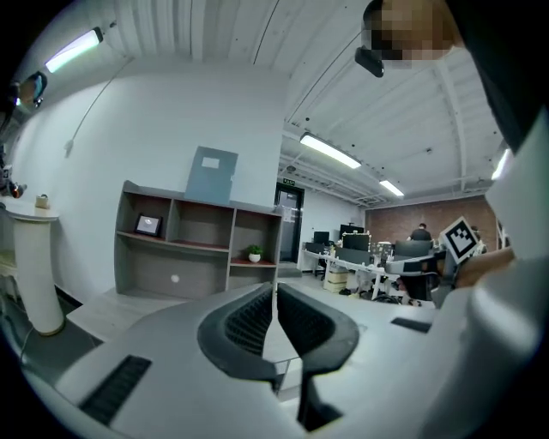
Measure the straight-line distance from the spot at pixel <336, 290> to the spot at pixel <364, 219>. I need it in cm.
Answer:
roughly 354 cm
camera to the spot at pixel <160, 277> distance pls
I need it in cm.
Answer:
Looks like 62 cm.
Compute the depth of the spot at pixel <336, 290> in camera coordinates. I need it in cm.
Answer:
That's 266 cm.
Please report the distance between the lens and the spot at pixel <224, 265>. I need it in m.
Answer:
0.76 m from the camera.
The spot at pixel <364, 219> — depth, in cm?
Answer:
480 cm.
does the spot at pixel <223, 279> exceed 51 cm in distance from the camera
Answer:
Yes
